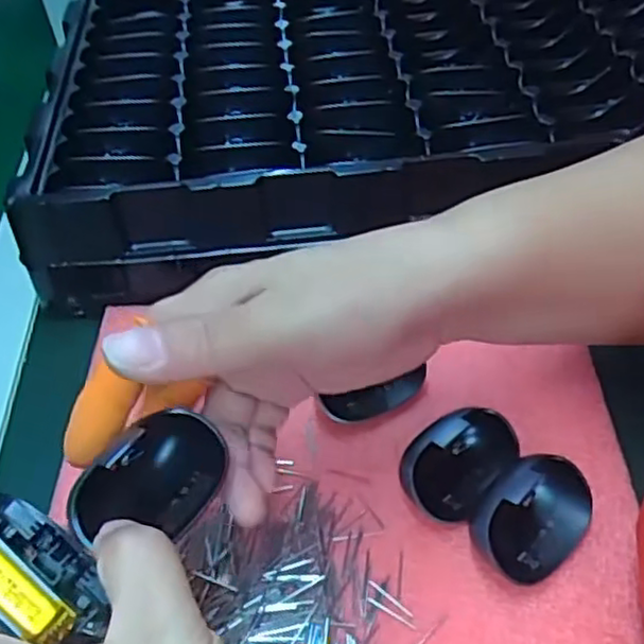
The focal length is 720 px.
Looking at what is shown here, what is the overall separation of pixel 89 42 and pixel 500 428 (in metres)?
0.400

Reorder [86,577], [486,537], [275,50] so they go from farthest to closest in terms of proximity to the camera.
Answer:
1. [275,50]
2. [486,537]
3. [86,577]

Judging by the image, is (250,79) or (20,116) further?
(20,116)

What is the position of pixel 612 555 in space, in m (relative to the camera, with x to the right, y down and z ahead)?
(0.121, 0.097, 0.301)

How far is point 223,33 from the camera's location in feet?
1.672

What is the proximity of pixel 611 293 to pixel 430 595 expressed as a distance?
0.143 m

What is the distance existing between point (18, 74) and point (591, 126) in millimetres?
481

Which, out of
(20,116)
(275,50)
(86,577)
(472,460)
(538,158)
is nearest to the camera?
(86,577)

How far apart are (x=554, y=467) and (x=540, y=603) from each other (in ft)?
0.180

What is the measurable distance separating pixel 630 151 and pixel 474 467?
0.154m

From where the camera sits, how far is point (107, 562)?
0.208 meters

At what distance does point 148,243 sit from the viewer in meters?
0.398

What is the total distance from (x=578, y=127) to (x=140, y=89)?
0.284m

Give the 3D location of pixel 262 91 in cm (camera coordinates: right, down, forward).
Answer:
(-3.8, -14.6, 45.7)

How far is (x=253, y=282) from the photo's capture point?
246 millimetres

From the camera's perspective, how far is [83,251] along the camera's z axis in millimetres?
398

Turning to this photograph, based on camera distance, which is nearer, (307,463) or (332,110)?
(307,463)

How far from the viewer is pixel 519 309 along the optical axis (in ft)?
0.912

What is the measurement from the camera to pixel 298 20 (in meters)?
0.525

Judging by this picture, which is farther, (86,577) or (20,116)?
(20,116)

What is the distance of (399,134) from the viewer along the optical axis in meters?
0.418

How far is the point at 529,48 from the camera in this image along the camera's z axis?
0.524 meters

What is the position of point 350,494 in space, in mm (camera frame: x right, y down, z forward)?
(13, 79, 328)
